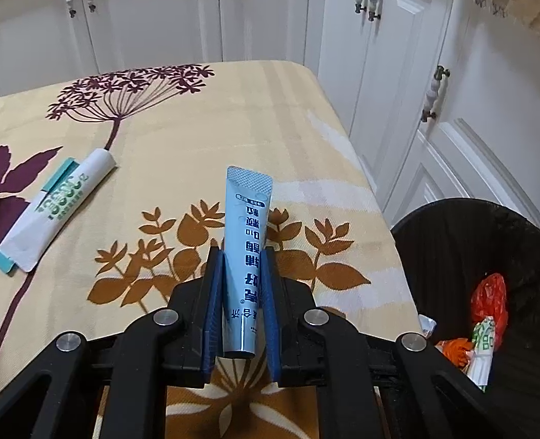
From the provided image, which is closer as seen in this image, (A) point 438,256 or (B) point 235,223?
(B) point 235,223

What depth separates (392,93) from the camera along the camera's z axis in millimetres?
652

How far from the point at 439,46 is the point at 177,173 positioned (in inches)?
21.04

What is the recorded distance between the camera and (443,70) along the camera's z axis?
448 mm

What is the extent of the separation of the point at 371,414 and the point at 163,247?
5.25 inches

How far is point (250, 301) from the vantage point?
111mm

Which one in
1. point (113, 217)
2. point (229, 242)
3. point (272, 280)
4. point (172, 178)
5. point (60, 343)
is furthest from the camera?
point (172, 178)

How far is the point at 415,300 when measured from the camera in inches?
12.07

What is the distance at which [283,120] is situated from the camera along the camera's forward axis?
0.751ft

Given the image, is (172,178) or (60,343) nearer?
(60,343)

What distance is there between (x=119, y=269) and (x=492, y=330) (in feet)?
1.167

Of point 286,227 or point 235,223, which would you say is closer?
point 235,223

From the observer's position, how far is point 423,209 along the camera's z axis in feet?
0.919

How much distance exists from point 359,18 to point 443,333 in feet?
2.482

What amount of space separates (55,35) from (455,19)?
3.624ft

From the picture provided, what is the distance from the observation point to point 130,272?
149mm

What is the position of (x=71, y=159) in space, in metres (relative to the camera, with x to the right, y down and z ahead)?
(-0.133, -0.037, 0.180)

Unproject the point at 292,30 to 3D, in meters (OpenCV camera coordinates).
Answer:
(0.085, -0.628, 0.923)

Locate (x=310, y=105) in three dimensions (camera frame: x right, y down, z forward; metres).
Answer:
(0.034, -0.092, 0.244)

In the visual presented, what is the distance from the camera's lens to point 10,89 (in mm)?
796

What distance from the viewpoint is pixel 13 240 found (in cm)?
14.0

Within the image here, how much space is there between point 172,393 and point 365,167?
0.840 m

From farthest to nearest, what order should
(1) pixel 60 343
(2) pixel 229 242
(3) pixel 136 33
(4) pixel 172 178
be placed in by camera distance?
(3) pixel 136 33
(4) pixel 172 178
(2) pixel 229 242
(1) pixel 60 343
